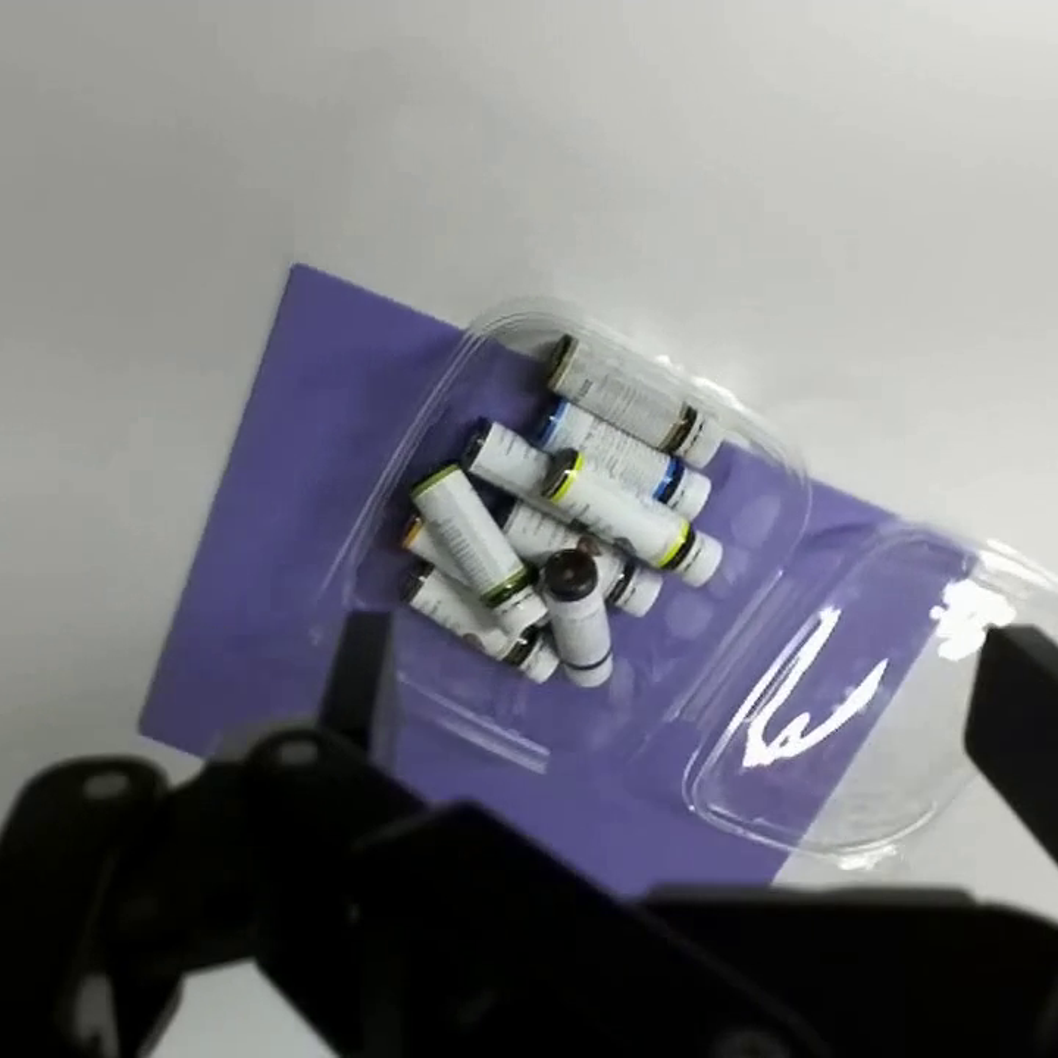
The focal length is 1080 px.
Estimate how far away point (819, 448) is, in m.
0.471
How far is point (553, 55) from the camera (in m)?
0.420
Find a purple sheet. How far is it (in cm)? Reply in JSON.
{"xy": [354, 357], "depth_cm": 47.1}
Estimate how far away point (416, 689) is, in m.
0.532
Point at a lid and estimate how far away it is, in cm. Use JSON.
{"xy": [830, 766], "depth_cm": 53.1}
